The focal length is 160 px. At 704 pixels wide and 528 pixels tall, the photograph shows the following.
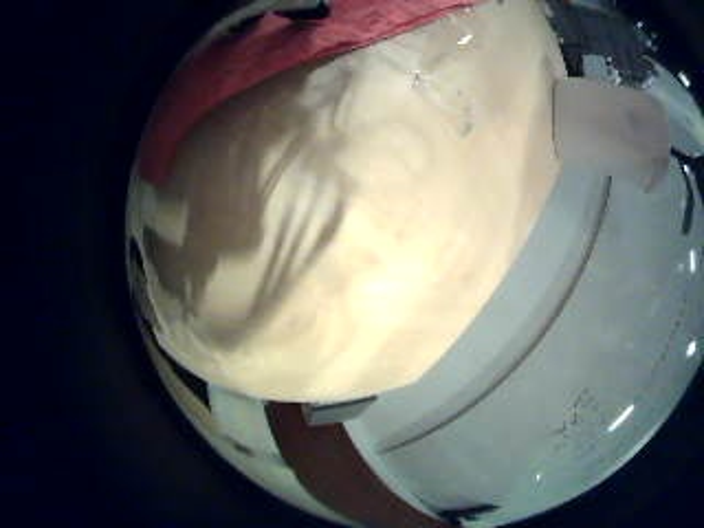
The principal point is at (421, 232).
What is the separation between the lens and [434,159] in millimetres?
102

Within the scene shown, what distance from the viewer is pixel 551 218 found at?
24.76 inches

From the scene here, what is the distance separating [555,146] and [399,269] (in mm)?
329

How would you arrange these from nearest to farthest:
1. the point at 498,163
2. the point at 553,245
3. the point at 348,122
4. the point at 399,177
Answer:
the point at 348,122 → the point at 399,177 → the point at 498,163 → the point at 553,245

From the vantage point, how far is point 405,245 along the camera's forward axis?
11.7 centimetres

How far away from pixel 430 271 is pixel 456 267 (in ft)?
0.121

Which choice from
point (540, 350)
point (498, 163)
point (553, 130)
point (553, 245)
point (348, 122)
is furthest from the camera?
point (553, 245)

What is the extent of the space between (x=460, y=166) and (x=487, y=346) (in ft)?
2.496

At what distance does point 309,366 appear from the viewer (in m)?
0.105

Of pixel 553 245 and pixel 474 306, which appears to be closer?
pixel 474 306

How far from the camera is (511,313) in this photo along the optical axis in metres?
0.595

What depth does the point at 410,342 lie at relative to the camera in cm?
18.1

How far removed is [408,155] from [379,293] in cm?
10.0

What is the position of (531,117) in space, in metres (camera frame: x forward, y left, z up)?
(0.151, -0.134, 0.140)

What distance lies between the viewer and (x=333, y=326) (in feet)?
0.348

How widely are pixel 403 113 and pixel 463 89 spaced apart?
5.3 cm

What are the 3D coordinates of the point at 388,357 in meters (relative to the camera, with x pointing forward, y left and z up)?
(0.169, 0.041, -0.152)

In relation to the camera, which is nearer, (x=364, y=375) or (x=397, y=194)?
(x=397, y=194)

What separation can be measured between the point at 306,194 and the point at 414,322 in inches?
6.25

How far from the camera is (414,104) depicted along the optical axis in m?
0.079

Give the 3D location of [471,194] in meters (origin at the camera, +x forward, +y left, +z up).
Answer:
(0.137, -0.043, 0.033)

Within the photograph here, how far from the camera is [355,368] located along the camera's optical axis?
14.3 centimetres

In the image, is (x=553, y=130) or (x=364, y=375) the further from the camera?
(x=553, y=130)
